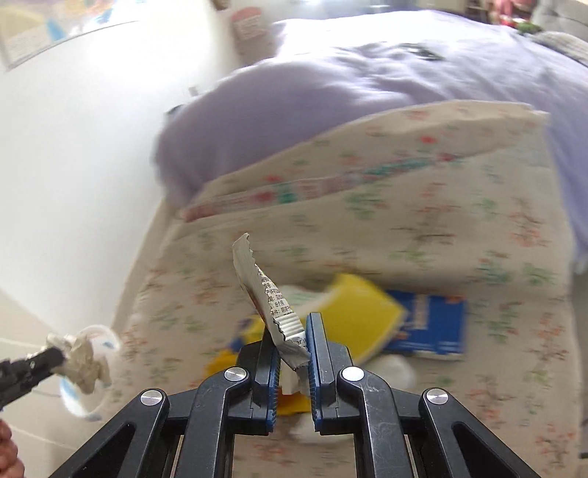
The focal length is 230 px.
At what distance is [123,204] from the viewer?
2.356 feet

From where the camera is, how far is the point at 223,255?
0.854ft

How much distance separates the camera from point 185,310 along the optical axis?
270 mm

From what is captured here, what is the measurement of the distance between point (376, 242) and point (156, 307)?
0.298 m

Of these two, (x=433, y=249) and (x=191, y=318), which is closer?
(x=433, y=249)

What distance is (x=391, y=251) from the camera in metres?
0.197

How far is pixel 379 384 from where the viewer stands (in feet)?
0.211

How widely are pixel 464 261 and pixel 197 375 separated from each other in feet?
1.000

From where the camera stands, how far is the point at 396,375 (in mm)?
169

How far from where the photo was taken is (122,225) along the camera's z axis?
70.7 centimetres

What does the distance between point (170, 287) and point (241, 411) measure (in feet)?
0.930

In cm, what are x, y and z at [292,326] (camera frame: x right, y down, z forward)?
(-0.1, 3.2, 9.0)

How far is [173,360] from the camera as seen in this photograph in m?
0.239

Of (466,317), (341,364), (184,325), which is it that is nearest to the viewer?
(341,364)

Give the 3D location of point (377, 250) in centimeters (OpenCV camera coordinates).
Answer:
(7.2, 0.4, 20.1)

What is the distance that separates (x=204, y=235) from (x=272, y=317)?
0.197m

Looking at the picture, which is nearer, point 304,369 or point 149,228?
point 304,369

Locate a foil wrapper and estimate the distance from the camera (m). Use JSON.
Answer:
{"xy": [266, 294], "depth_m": 0.094}
